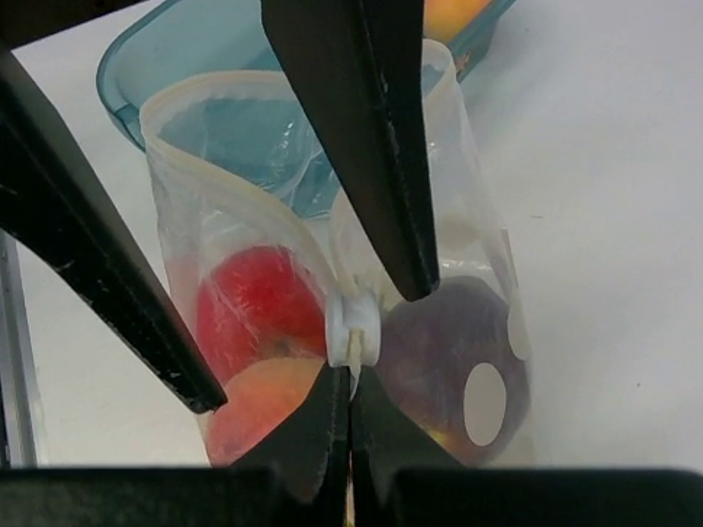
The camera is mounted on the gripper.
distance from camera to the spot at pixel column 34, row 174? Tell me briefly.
Looks like 69 mm.
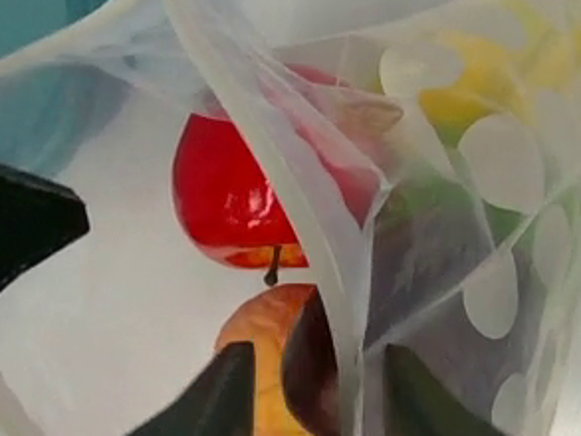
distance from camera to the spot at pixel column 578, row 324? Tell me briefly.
Looks like 349 mm.
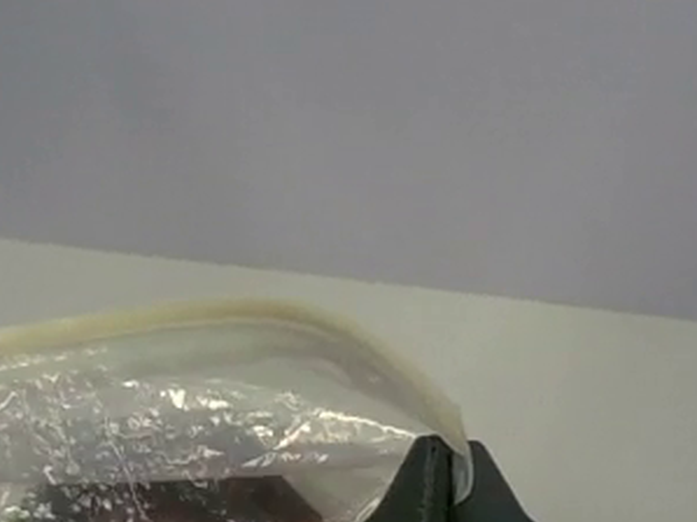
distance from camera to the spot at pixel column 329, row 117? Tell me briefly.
Looks like 558 mm.
